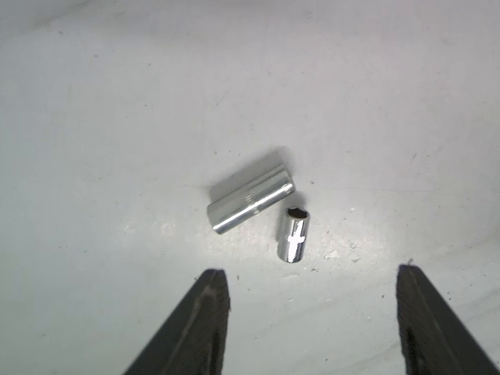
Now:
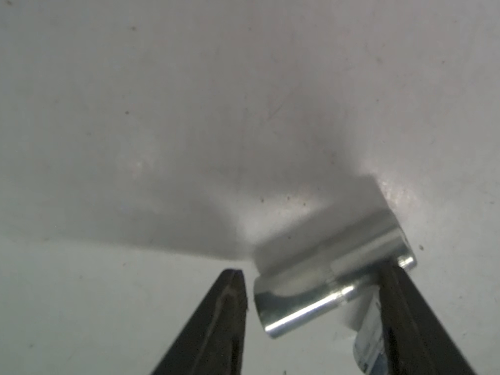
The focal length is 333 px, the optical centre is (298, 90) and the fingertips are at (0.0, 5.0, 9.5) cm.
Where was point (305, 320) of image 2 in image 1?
[237, 223]
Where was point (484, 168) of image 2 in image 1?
[338, 130]
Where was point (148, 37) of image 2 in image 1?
[157, 67]
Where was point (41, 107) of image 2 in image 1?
[105, 104]
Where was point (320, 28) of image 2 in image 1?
[238, 60]
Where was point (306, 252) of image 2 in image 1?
[237, 187]
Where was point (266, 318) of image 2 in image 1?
[214, 223]
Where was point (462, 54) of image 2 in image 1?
[311, 68]
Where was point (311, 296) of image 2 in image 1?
[239, 209]
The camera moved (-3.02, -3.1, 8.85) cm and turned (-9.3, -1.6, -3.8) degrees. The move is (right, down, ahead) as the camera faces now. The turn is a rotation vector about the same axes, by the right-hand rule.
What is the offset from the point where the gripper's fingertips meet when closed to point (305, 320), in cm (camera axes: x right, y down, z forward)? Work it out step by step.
Same point in image 1: (237, 223)
Lens distortion: small
With the camera's turn undone = (237, 223) rotated by (9.3, 1.6, 3.8) degrees = (243, 159)
Shift in y = 159 - 320 = -161 px
Pixels from centre = 159 - 90 = 69 px
Depth = (focal length · move down - pixels from centre · move ahead) / shift = (333 · (-3.1) - 69 · 8.85) / (-161) = (-1032.3 - 610.65) / (-161) = -1642.95 / (-161) = 10.2 cm
Right of the camera ≈ 0.2 cm
Down from the camera ≈ 6.6 cm
From the fingertips = (right, down, depth) - fingertips = (0.2, 6.6, 10.2) - (0.0, 5.0, 9.5) = (0.2, 1.6, 0.7) cm
Between the fingers? maybe
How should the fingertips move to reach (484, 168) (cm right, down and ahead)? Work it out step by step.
Same point in image 1: (338, 130)
Lens distortion: small
With the camera's turn undone = (338, 130) rotated by (9.3, 1.6, 3.8) degrees = (346, 79)
Shift in x = 346 - 484 = -138 px
Pixels from centre = 346 - 298 = 48 px
Depth = (focal length · move right - pixels from centre · move ahead) / shift = (333 · (-3.02) - 48 · 8.85) / (-138) = (-1005.66 - 424.8) / (-138) = -1430.46 / (-138) = 10.4 cm
Right of the camera = (x - centre x) · depth / focal length = (484 - 298) · 10.4 / 333 = 5.8 cm
Down from the camera = (y - centre y) · depth / focal length = (168 - 90) · 10.4 / 333 = 2.4 cm
From the fingertips = (right, down, depth) - fingertips = (5.8, 2.4, 10.4) - (0.0, 5.0, 9.5) = (5.8, -2.6, 0.9) cm
Between the fingers? no
